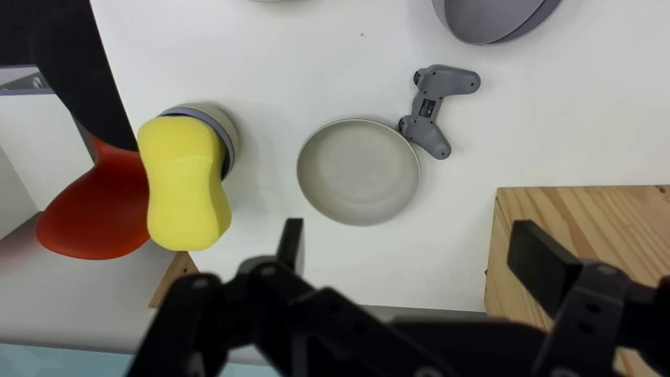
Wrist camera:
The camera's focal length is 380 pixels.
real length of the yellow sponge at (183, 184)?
Around 0.226 m, longest side.
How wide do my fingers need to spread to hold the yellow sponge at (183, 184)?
Something like 0.116 m.
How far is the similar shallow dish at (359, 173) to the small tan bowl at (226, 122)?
Approximately 0.260 m.
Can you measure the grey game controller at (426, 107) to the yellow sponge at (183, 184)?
That's roughly 0.414 m.
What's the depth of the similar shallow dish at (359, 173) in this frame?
Approximately 0.739 m.
